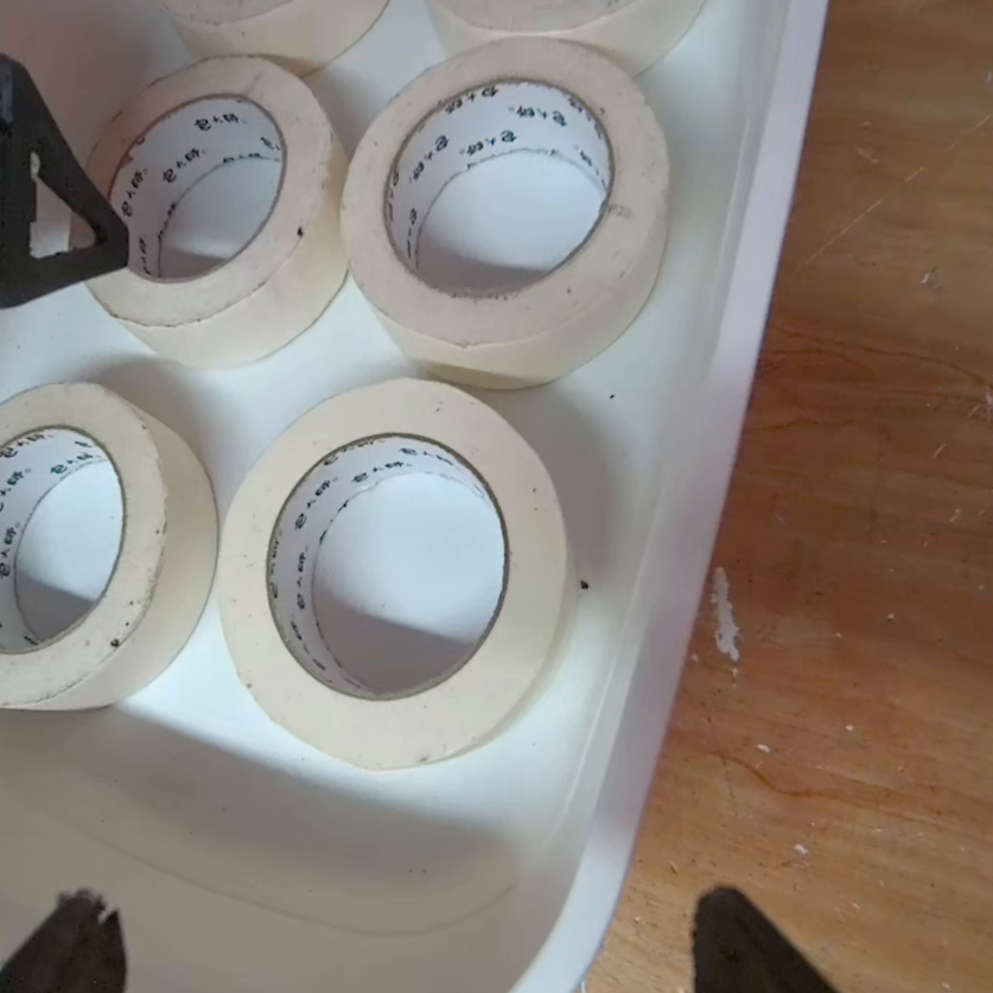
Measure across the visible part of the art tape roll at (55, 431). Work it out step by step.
Actual size ≈ 11.3 cm
Edge pixels: (62, 384), (62, 708)
Size in pixels = 708 - 384 = 324 px
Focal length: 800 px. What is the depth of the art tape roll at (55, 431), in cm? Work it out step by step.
Distance from the camera = focal length * actual size / size in pixels = 800 * 11.3 / 324 = 27.9 cm
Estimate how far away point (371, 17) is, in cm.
35.6
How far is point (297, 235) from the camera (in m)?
0.30
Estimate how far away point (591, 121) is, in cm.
27.7
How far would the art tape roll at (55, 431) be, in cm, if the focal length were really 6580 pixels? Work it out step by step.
Distance from the camera = focal length * actual size / size in pixels = 6580 * 11.3 / 324 = 229.5 cm
